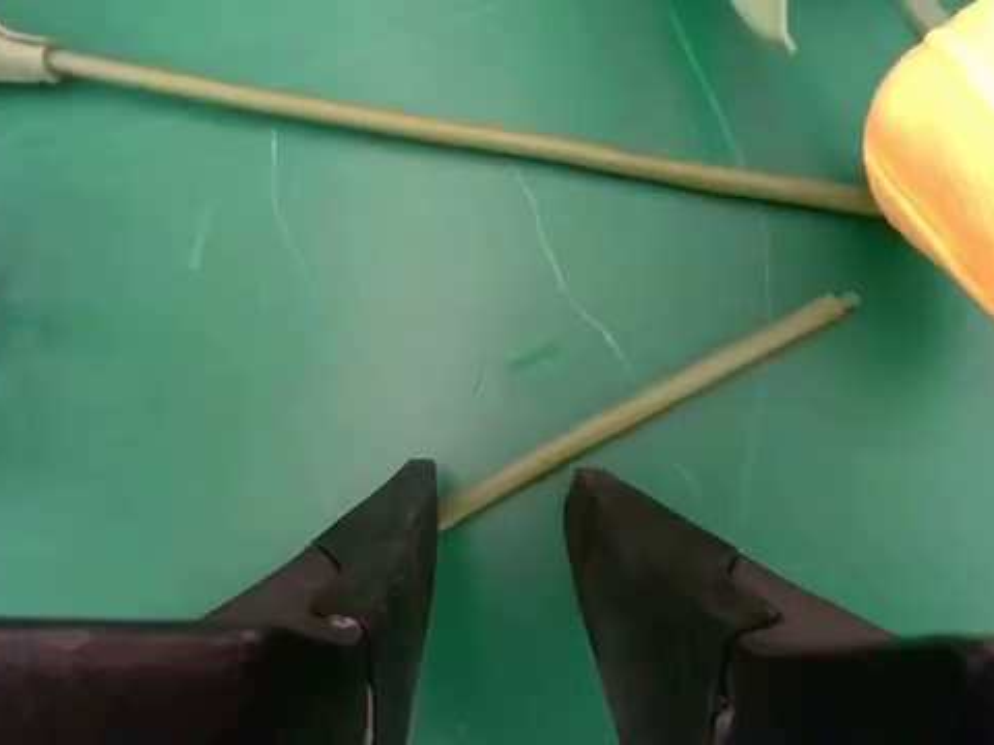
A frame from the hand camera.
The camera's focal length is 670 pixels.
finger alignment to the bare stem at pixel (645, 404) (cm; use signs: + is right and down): [2.2, -1.5]
